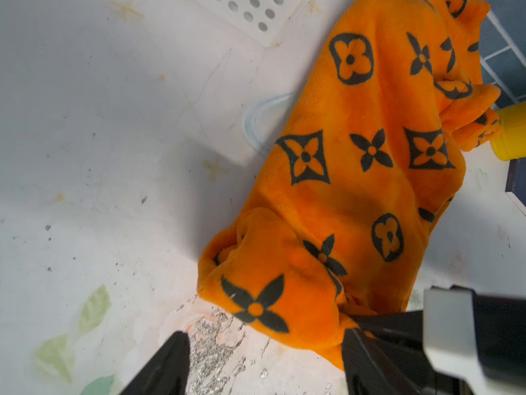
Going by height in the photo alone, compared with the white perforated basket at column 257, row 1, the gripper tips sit lower.
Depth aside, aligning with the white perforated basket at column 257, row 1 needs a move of 0.4 inches to the left and 5.2 inches up.
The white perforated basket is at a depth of 7.7 inches.
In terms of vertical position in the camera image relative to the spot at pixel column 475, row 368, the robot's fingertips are further up.
